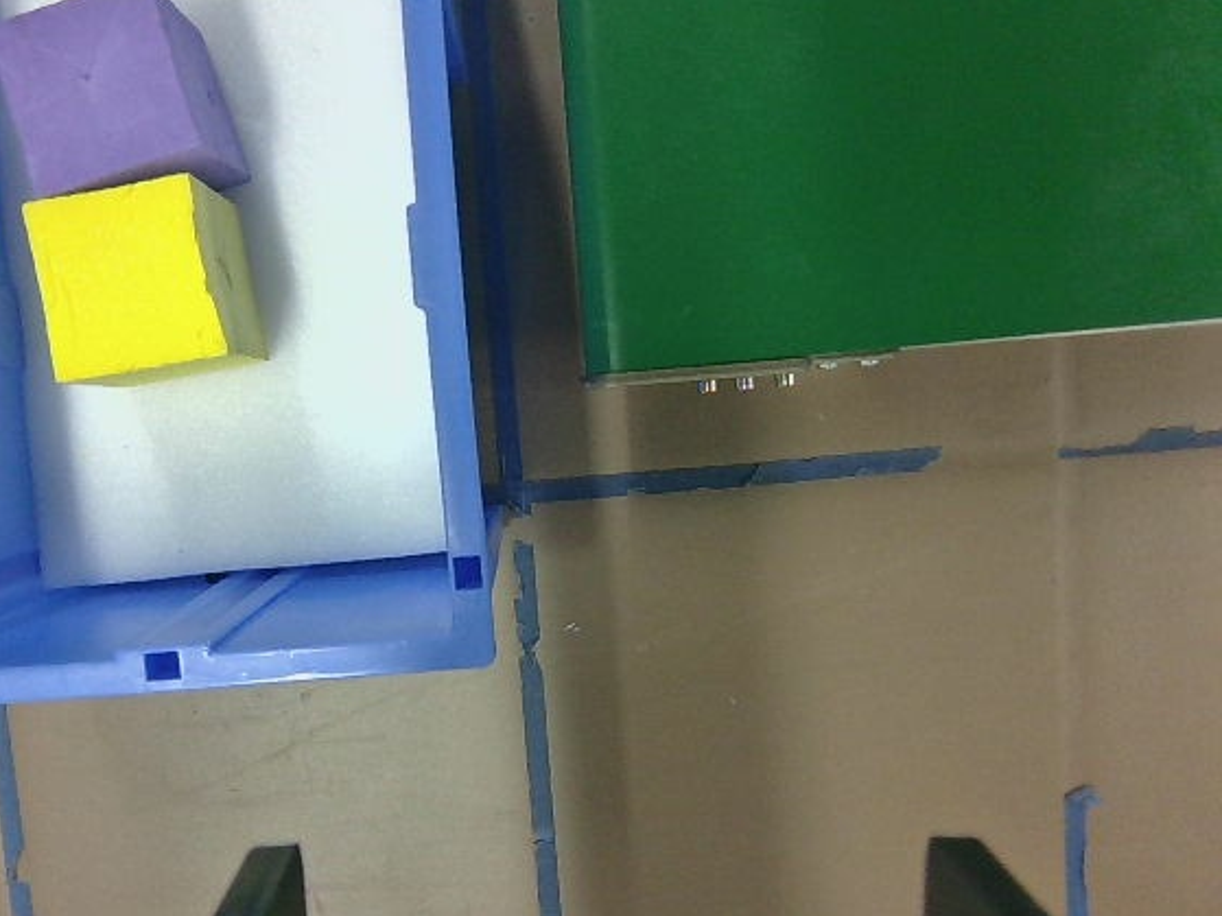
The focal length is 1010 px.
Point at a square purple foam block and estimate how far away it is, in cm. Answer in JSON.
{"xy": [108, 75], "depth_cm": 33.7}
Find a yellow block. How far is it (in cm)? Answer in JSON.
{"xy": [141, 261], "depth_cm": 34.2}
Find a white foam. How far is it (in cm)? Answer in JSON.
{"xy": [296, 458], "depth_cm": 40.7}
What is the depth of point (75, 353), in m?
0.34
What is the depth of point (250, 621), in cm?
34.6
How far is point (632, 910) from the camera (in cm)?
46.2
